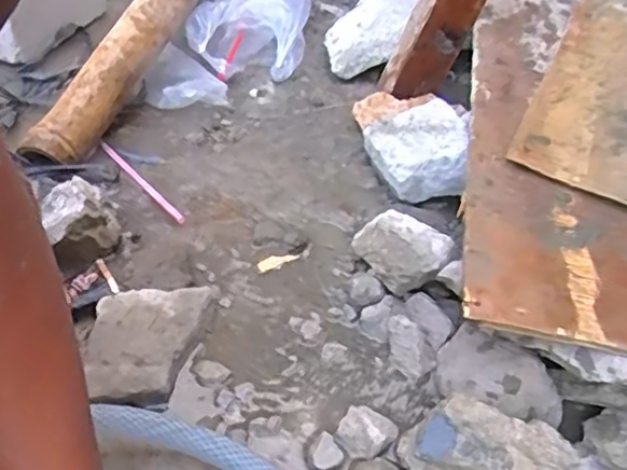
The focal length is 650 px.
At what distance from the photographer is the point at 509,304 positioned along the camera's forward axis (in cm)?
46.6

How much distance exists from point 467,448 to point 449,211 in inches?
11.62

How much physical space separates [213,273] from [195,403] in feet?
0.45

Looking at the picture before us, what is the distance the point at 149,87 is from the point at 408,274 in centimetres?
47.9

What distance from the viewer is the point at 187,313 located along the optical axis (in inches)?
21.20

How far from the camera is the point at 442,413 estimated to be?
0.46m

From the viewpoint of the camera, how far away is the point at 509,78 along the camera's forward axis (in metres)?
0.71

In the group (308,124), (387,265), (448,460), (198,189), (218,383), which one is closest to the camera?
(448,460)

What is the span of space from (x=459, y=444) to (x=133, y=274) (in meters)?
0.31

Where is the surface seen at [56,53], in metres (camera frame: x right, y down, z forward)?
(-0.363, -0.256, 0.903)

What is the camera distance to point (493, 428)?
0.46m

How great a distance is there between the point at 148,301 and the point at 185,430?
0.15 metres

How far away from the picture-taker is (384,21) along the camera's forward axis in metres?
0.90

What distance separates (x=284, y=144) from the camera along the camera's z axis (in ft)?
2.54

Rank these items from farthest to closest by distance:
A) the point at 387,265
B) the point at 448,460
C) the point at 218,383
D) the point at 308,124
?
1. the point at 308,124
2. the point at 387,265
3. the point at 218,383
4. the point at 448,460

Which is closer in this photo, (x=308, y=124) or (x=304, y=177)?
(x=304, y=177)

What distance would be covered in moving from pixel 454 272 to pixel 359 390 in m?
0.13

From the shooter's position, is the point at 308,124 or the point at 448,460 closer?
the point at 448,460

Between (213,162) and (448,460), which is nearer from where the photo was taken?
(448,460)

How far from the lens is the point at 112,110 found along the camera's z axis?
2.535ft

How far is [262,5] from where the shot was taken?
33.67 inches

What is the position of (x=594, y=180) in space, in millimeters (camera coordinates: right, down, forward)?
(250, -49, 586)

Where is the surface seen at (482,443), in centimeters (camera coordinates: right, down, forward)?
(11.5, 14.3, 45.3)
